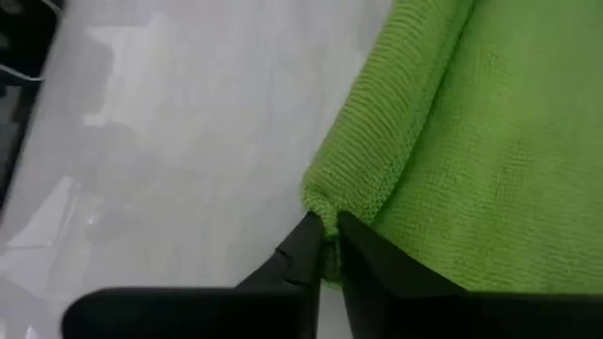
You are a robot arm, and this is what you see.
Q1. What's the spacing between the jaw tips and the towel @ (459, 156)?
A1. Around 4.9 cm to the towel.

